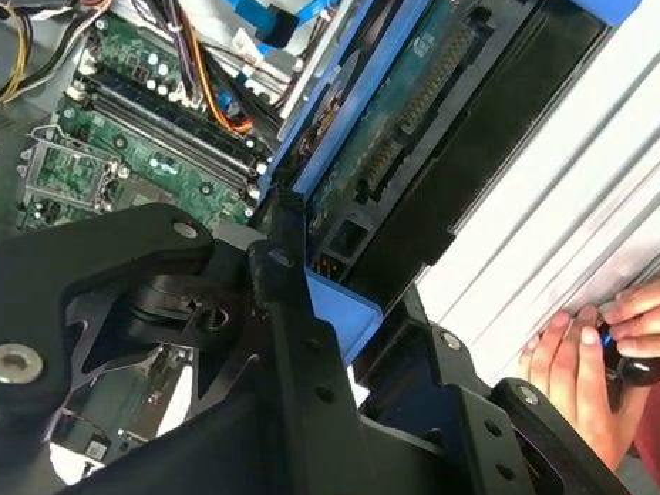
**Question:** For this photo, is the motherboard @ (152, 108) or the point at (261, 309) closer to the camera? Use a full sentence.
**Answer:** Of the motherboard @ (152, 108) and the point at (261, 309), the one in front from the camera's view is the point at (261, 309).

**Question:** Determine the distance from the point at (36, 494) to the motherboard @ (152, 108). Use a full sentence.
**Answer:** The straight-line distance between the point at (36, 494) and the motherboard @ (152, 108) is 386 mm.

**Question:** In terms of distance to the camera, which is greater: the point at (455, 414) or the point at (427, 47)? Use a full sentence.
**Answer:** Of the two, the point at (455, 414) and the point at (427, 47), the farther is the point at (427, 47).

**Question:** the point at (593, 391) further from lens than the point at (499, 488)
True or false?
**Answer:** true

